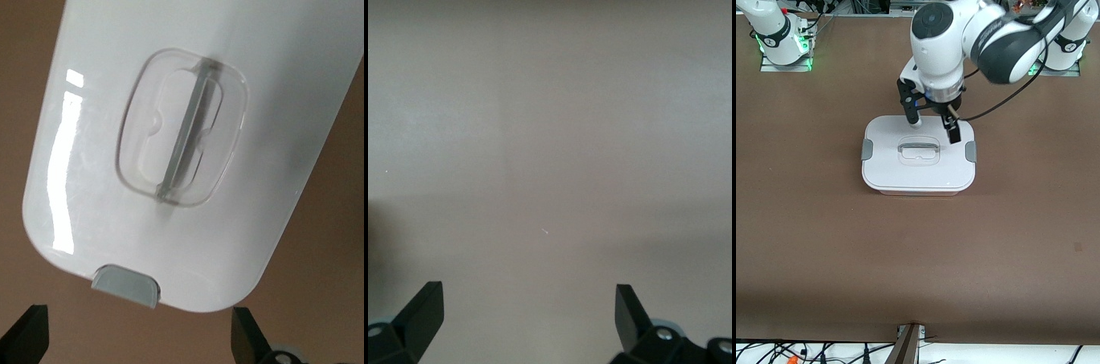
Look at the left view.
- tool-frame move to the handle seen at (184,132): 30 mm right / 107 mm up / 111 mm forward
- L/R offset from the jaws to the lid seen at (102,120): 40 mm left
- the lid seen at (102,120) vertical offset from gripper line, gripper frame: 117 mm up
